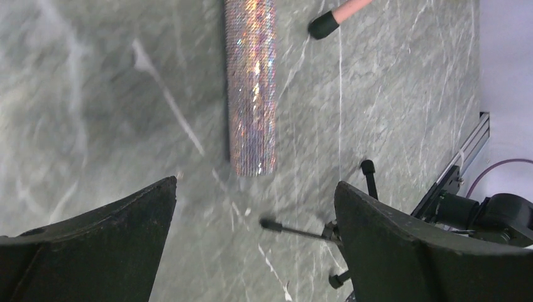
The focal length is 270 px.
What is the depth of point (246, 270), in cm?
28.4
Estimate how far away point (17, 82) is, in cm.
15.4
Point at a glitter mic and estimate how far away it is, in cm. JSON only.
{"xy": [250, 14], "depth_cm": 19.3}
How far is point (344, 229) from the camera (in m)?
0.13
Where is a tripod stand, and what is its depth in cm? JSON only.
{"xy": [330, 235], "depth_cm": 30.9}
